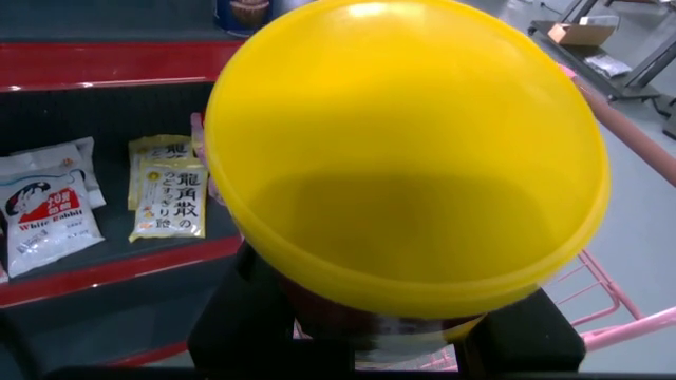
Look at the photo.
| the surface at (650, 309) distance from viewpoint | 149.5 cm |
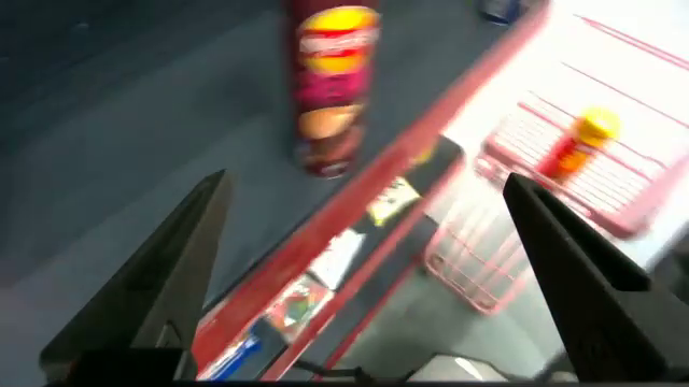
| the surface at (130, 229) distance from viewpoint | 31.9 cm |
